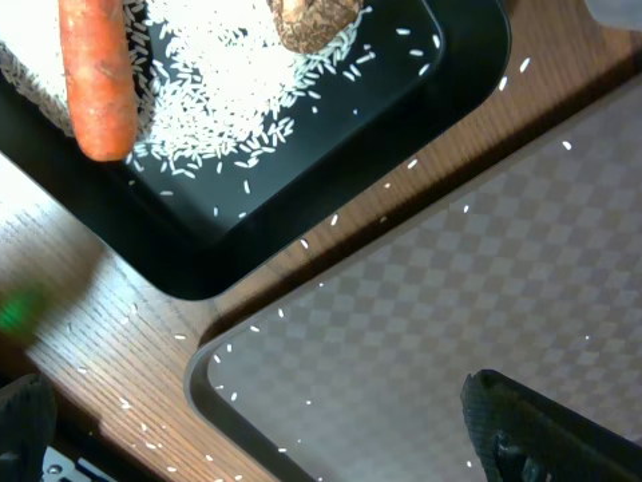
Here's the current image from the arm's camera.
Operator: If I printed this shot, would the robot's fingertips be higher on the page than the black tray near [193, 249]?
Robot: no
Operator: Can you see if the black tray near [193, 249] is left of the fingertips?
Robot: yes
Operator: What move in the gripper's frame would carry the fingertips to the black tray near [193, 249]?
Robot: 0.037 m left; 0.038 m down; 0.145 m forward
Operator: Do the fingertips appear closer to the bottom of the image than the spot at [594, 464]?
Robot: no
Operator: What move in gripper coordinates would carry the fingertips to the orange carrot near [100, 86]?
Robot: 0.065 m left; 0.051 m up; 0.117 m forward
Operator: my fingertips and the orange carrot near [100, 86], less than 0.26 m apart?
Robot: yes
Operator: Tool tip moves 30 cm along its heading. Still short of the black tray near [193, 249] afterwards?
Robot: no
